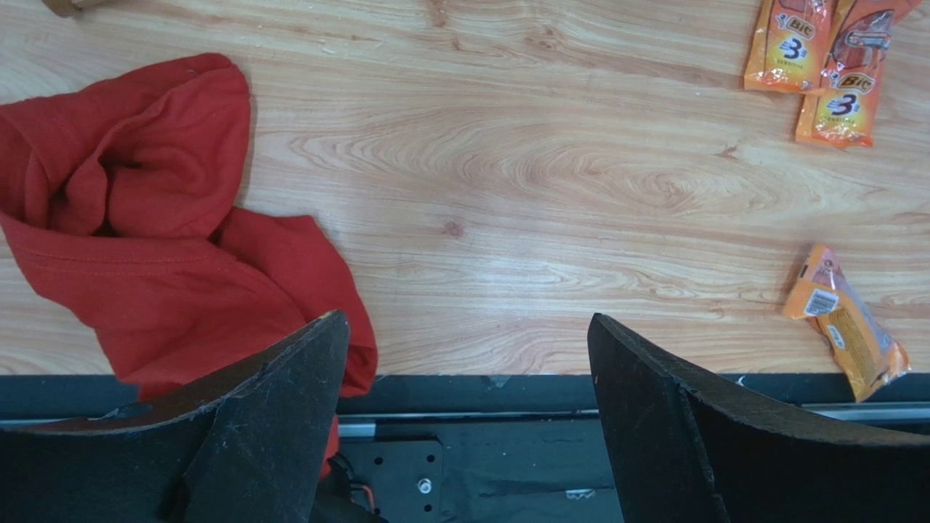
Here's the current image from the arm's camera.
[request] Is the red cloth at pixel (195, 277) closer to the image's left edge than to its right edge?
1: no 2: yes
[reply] 2
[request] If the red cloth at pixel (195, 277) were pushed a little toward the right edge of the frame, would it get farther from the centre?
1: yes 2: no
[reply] 2
